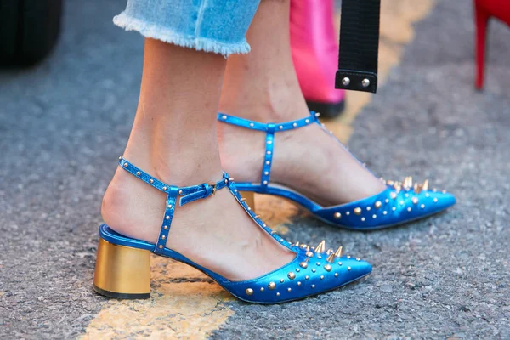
Operator: Length of the blue metallic shoe at (259, 290) (longest side)?
A: 6.7 inches
B: 9.9 inches
Robot: B
Operator: How broad is the heel of shoe at (122, 271)?
A: 2.1 inches
B: 2.9 inches
C: 4.2 inches
Robot: A
Operator: Tell me how far it is between the heel of shoe at (122, 271) and the blue metallic shoe at (259, 290).
A: 5.0 inches
B: 2.4 inches
C: 10.3 inches
D: 1.2 inches
Robot: A
Operator: Depth to the blue metallic shoe at (259, 290), please.
A: 34.8 inches
B: 59.5 inches
Robot: A
Operator: distance camera the ankle strap at (173, 195)
A: 55.1 inches
B: 33.8 inches
Robot: B
